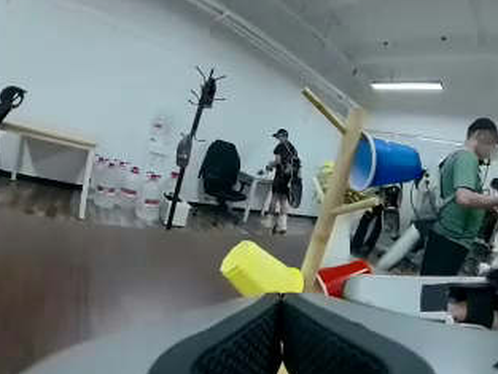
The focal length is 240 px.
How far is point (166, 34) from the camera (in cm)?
272.0
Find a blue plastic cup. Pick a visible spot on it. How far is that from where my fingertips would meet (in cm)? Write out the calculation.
Where the fingertips would meet: pixel (291, 285), depth ≈ 11.0 cm
Blue plastic cup: pixel (381, 163), depth ≈ 24.4 cm
Ahead = object depth - fingertip depth = 24.4 - 11.0 = 13.4 cm
Right of the fingertips ≈ 10.5 cm
Down from the fingertips ≈ -6.6 cm
Total distance = √(ahead² + right² + down²) = √(13.4² + 10.5² + (-6.6)²) = 18.3 cm
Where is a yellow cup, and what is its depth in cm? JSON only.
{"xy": [247, 276], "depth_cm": 24.1}
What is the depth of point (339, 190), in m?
0.261
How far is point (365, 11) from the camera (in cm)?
315.7
